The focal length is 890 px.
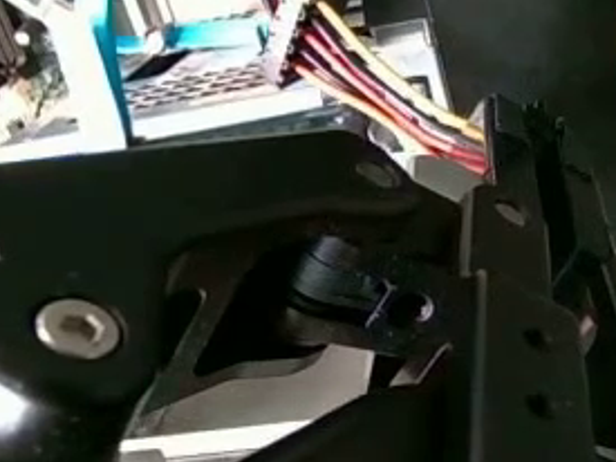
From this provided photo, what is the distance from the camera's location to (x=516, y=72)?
0.537 feet

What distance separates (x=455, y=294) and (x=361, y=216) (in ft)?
0.059

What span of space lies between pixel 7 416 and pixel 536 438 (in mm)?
44

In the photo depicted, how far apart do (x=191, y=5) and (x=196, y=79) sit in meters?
0.117

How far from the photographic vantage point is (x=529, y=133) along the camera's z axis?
0.149m

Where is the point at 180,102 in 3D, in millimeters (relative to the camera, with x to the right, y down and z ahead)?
(-31, -33, 233)

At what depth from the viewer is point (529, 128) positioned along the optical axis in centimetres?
15.2

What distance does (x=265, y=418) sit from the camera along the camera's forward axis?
0.233m

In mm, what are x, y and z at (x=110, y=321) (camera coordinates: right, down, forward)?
(-16, 8, 80)

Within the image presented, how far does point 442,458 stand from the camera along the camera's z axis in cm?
8.0

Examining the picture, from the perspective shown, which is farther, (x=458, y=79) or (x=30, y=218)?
(x=458, y=79)

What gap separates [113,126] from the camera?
0.570 feet

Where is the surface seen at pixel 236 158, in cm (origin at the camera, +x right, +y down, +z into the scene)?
(-0.8, -0.8, 10.6)

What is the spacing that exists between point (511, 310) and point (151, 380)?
0.038 meters

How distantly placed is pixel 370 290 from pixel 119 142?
0.251 ft

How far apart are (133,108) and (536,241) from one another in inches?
5.69

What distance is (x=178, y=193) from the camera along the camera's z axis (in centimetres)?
9.7

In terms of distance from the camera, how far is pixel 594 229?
13.1cm

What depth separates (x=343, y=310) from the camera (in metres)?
0.116
